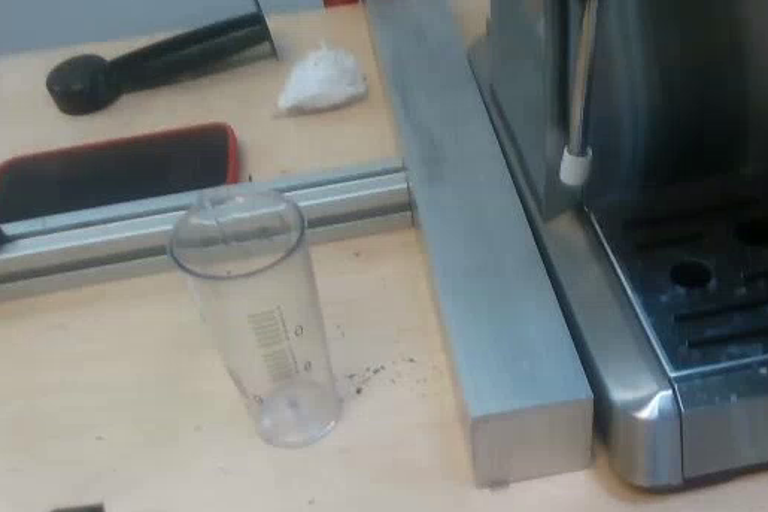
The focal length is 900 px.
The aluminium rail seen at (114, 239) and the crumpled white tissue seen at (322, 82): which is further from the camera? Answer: crumpled white tissue
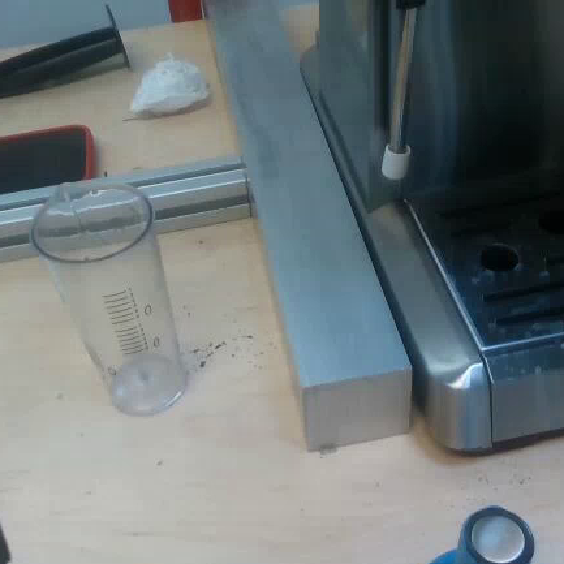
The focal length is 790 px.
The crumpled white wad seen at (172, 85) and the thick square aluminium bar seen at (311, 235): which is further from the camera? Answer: crumpled white wad
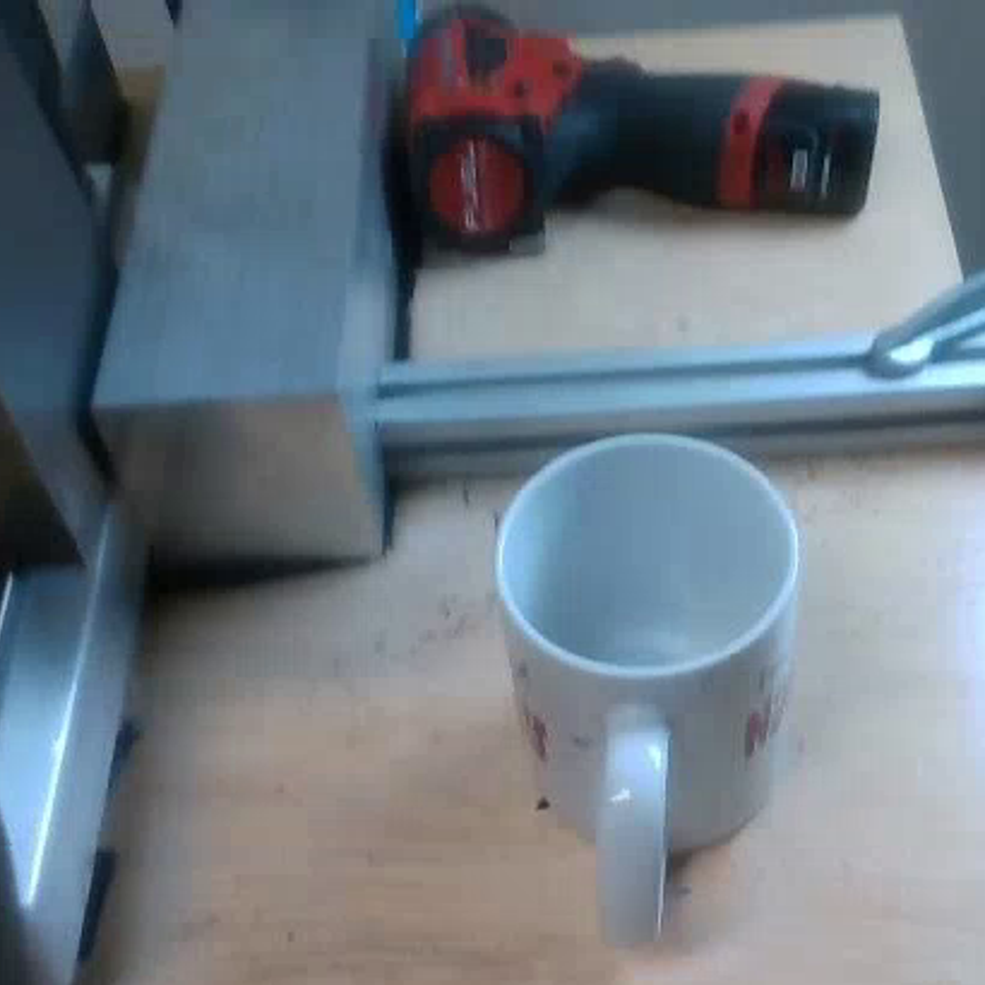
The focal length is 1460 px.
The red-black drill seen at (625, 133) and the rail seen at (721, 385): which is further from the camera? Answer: red-black drill
